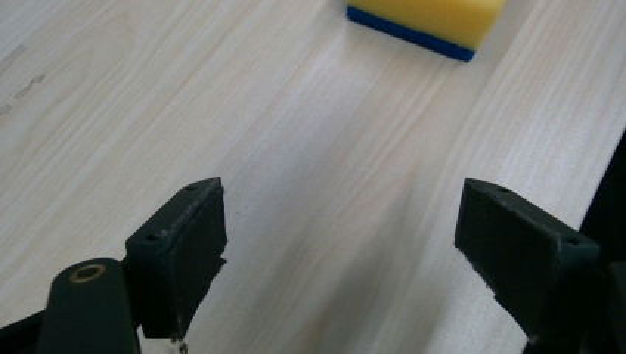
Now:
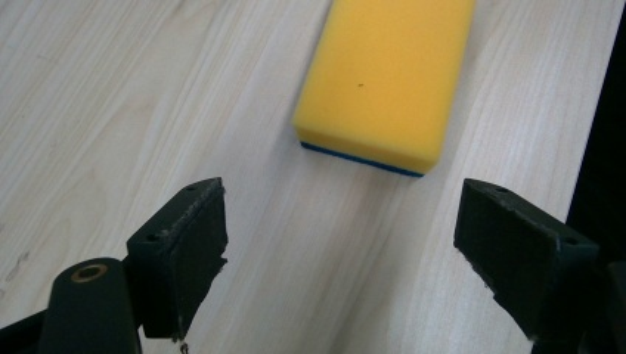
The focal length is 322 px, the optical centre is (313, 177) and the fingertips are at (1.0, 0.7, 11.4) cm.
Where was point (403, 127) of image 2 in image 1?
out of view
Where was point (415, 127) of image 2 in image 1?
out of view
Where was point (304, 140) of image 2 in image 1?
[352, 3]
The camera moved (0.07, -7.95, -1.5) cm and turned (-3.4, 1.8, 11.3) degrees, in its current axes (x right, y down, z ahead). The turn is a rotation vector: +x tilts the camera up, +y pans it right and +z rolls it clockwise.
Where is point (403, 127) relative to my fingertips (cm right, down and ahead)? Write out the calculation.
Same point in image 1: out of view, so can't triangulate
Depth ~ 14.4 cm
Right of the camera = (x - centre x) * depth / focal length = (403 - 313) * 14.4 / 322 = 4.0 cm
Down from the camera = (y - centre y) * depth / focal length = (127 - 177) * 14.4 / 322 = -2.2 cm
Offset = (right, down, depth) - fingertips = (4.0, -2.2, 14.4) - (1.0, 0.7, 11.4) = (3.0, -2.9, 3.0) cm
If I closed now, would that point be between the fingertips? no
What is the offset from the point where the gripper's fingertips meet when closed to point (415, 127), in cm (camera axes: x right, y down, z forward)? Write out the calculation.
Same point in image 1: out of view, so can't triangulate
Depth ~ 14.3 cm
Right of the camera = (x - centre x) * depth / focal length = (415 - 313) * 14.3 / 322 = 4.5 cm
Down from the camera = (y - centre y) * depth / focal length = (127 - 177) * 14.3 / 322 = -2.2 cm
Offset = (right, down, depth) - fingertips = (4.5, -2.2, 14.3) - (1.0, 0.7, 11.4) = (3.5, -2.9, 2.9) cm
If I closed now, would that point be between the fingertips? no
